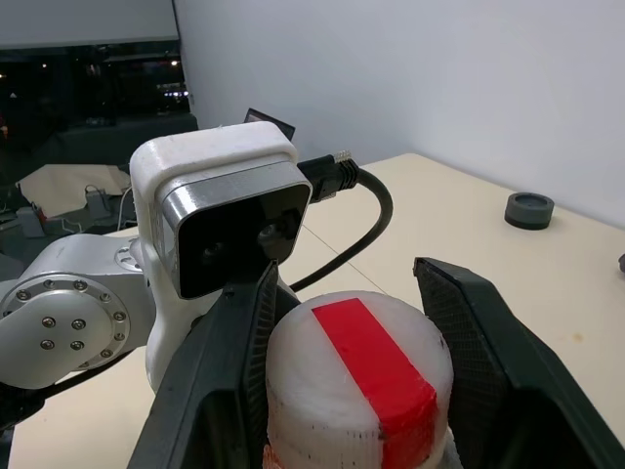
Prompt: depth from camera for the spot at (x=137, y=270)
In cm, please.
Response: 19.5

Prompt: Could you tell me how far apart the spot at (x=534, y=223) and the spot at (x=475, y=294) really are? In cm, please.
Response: 59.5

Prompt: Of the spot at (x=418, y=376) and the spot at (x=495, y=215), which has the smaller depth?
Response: spot at (x=418, y=376)

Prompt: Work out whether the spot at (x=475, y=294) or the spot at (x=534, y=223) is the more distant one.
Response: spot at (x=534, y=223)

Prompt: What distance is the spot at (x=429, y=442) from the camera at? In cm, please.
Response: 6.9

